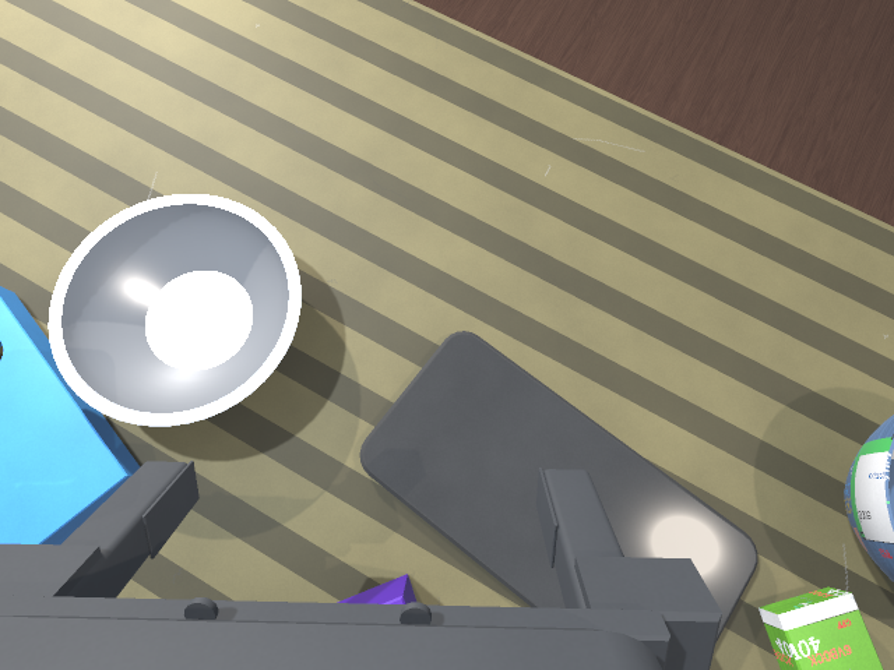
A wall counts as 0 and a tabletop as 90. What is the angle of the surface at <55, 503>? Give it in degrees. 90
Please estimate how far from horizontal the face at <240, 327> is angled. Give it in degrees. 0
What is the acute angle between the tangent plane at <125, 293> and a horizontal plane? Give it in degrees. 38
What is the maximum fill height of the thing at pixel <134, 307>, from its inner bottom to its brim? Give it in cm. 2.2
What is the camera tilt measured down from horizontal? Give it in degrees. 74
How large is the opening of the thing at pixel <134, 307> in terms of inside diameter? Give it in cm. 8.9
